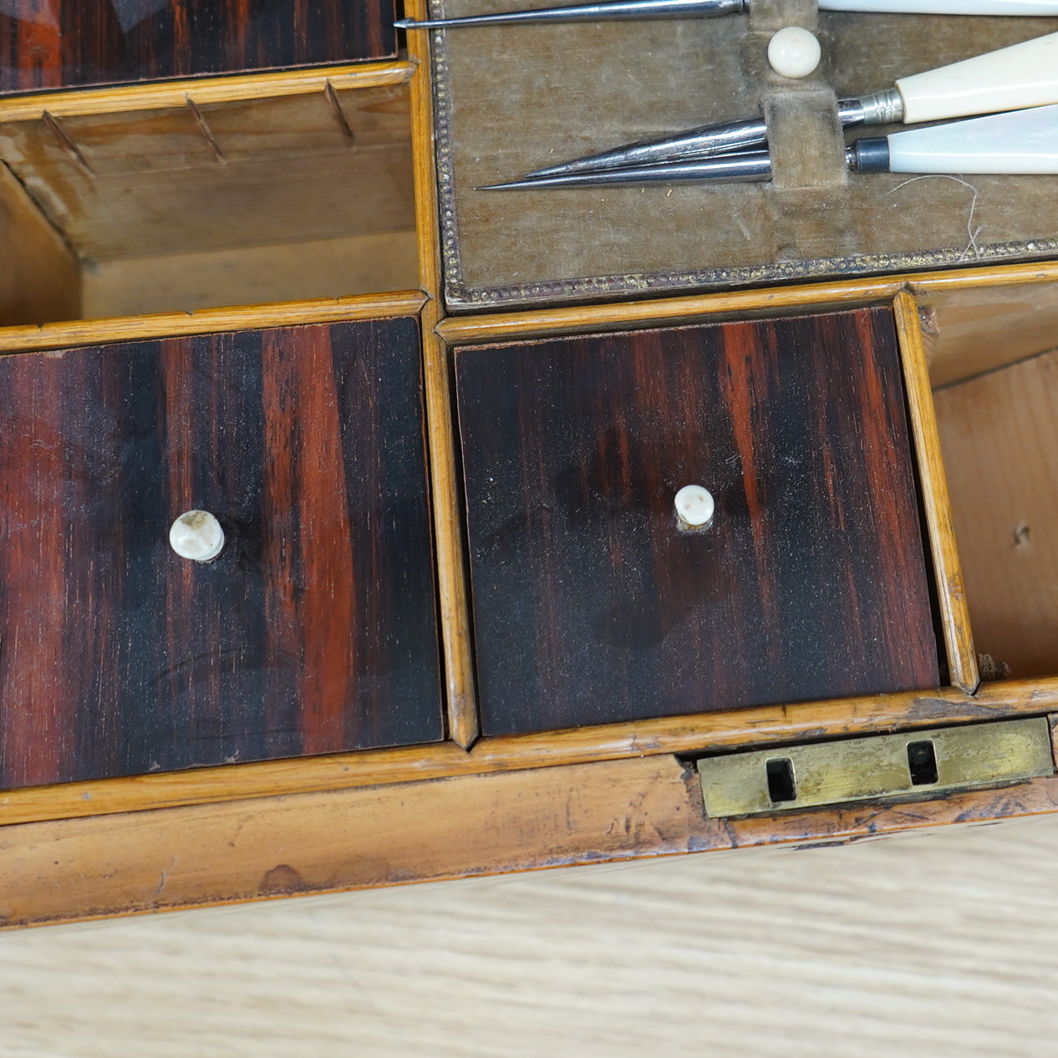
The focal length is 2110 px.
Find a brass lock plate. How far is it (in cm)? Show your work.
Location: (874, 767)
Edges: (704, 790), (1048, 747)
Size in pixels = sqrt((1048 - 704)^2 + (790 - 747)^2) = 347 px
Physical size ≈ 4.4 cm
Depth = focal length * physical size / size in pixels = 2110 * 4.4 / 347 = 26.8 cm
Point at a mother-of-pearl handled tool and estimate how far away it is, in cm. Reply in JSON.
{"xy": [1005, 78], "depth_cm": 28.3}
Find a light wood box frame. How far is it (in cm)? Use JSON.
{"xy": [638, 767], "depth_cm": 26.6}
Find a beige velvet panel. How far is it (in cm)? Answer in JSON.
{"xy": [701, 58], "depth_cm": 29.3}
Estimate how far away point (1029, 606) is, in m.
0.309
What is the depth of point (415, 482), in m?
0.275
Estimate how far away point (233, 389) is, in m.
0.278
